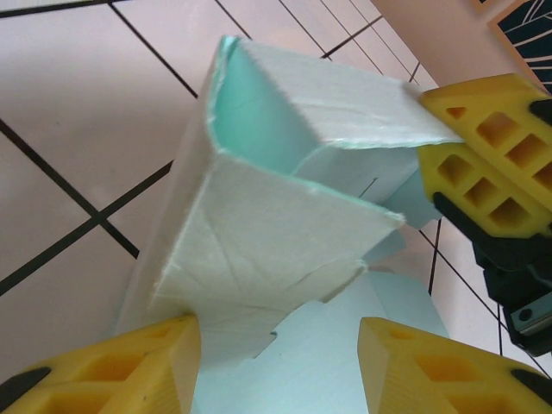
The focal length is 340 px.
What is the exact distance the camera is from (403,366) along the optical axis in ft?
0.216

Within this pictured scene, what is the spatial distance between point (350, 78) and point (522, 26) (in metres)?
0.628

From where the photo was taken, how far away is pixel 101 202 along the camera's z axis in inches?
5.75

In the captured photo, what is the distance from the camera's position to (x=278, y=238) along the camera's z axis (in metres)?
0.075

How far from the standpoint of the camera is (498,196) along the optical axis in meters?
0.124

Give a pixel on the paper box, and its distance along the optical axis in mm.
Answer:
[276, 216], 69 mm

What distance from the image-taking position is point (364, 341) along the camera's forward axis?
0.089 m

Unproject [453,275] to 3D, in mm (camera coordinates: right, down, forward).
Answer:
(164, 61, 311)

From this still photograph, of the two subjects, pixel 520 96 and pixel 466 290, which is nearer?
pixel 520 96

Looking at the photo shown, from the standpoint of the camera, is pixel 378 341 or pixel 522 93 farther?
pixel 522 93

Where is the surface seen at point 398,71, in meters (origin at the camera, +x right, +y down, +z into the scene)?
(0.178, -0.197, 0.486)

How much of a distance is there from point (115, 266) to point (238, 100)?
0.094 metres

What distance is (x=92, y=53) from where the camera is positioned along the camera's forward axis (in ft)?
0.580

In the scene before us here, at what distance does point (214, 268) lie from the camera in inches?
3.07

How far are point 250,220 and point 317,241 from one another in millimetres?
20

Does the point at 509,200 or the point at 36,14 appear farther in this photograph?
the point at 36,14

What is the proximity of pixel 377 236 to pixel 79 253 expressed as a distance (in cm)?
11.3

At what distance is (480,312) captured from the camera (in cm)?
31.3
